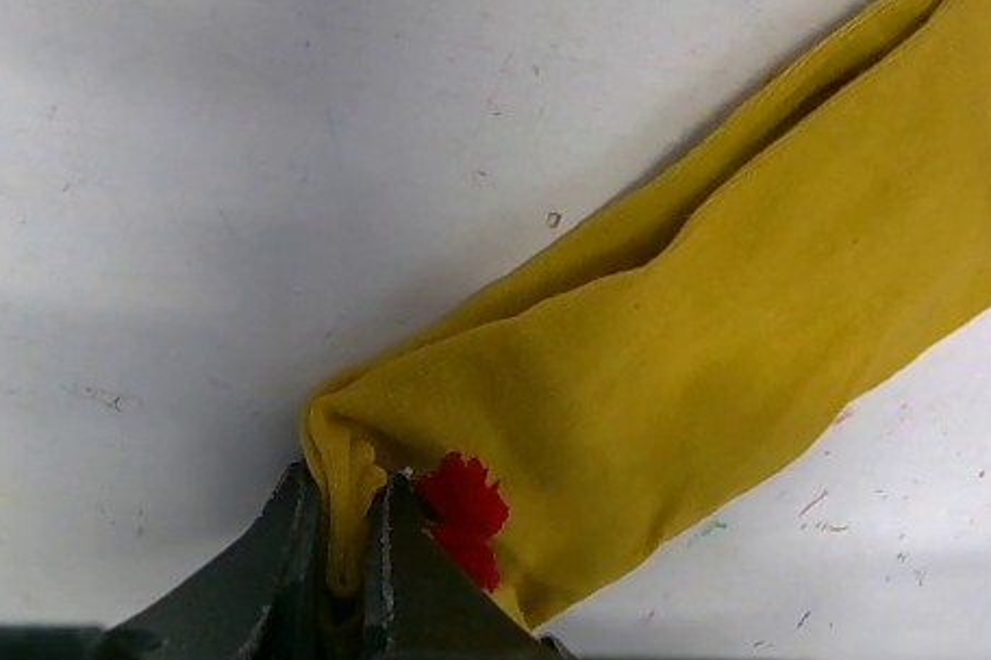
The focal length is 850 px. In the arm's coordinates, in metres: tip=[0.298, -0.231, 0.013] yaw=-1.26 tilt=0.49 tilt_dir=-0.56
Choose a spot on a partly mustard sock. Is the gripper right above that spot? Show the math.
Partly mustard sock: at (676, 348)
Where the gripper would land: (344, 464)
Error right in the image ≈ 0.057 m
Error up in the image ≈ 0.021 m
Image right, in the arm's axes = (cos(yaw), sin(yaw)) = (cos(-1.26), sin(-1.26)) = (0.306, -0.952)
Image up, in the arm's axes = (-sin(yaw), cos(yaw)) = (0.952, 0.306)
Move = error right × image right + error up × image up = 0.057 × (0.306, -0.952) + 0.021 × (0.952, 0.306) = (0.037, -0.048) m
New position = tip + move = (0.298, -0.231) + (0.037, -0.048) = (0.335, -0.279) m
Length of the move = √(0.037² + (-0.048)²) = 0.061 m
Lined up (within 0.02 m)? 0.061 ≥ 0.02, so no
